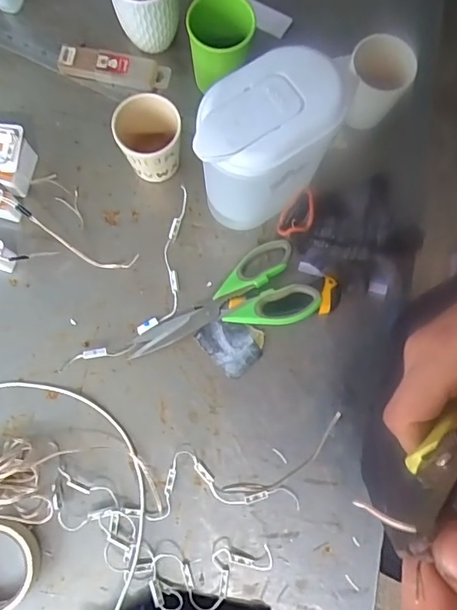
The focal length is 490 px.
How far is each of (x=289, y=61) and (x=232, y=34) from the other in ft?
0.636

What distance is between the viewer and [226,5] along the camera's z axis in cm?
51.4

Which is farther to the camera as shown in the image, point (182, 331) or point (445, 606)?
point (182, 331)

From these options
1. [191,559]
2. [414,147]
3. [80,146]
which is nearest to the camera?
[191,559]

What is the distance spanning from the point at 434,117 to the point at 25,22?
47.04 inches

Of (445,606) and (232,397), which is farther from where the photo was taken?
(232,397)

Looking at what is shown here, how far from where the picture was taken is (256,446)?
1.798ft

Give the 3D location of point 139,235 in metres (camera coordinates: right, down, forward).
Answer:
(-0.105, -0.083, 0.579)

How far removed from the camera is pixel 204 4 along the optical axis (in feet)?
1.655

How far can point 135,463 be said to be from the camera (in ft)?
1.775

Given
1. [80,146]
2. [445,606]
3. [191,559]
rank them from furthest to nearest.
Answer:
[80,146] → [191,559] → [445,606]

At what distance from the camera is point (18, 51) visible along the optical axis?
0.631 meters

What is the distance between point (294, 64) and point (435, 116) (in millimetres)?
1226

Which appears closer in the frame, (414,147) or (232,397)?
(232,397)

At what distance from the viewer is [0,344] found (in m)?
0.559

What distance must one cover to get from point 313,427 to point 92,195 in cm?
37.8

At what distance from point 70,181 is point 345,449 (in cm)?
45.2

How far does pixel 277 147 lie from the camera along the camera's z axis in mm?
408

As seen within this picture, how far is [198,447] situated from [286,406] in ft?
0.359

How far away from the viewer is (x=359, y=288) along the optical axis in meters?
0.566

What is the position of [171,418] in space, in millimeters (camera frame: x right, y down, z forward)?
(-64, 129, 550)

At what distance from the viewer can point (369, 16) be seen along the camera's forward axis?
793 millimetres

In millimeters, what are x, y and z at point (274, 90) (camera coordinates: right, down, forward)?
(38, -180, 409)
